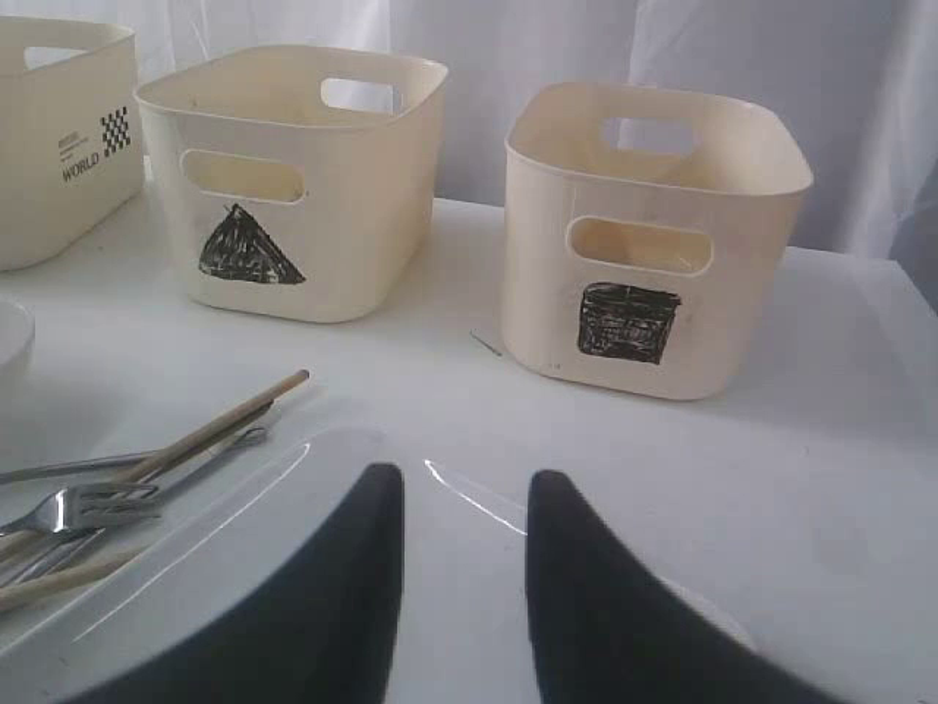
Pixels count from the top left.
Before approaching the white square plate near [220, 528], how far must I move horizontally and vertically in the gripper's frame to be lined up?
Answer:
left by 10.9 cm, then down by 12.8 cm
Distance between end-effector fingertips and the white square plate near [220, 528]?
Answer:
24.2 cm
